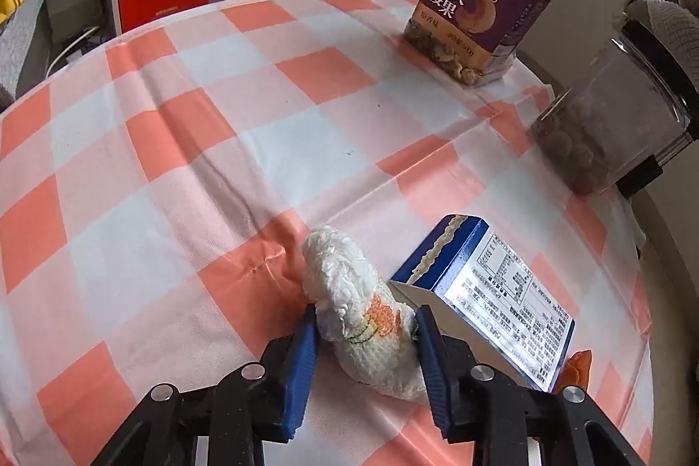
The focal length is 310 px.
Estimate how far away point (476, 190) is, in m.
0.194
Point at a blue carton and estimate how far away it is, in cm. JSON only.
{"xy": [491, 302], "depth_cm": 14.2}
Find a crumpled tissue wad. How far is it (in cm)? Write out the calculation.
Position in the image: (360, 312)
Opposite edges: (332, 347), (393, 295)
Span in pixels = sqrt((393 - 332)^2 + (347 - 295)^2) = 80 px
True span: about 3.0 cm
Distance from the camera = focal length * true span / span in pixels = 310 * 3.0 / 80 = 11.6 cm
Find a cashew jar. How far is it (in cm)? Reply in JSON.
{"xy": [476, 9], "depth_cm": 19.3}
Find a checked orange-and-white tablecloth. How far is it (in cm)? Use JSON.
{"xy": [178, 171], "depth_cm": 13.8}
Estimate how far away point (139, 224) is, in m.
0.120
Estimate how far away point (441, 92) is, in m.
0.233
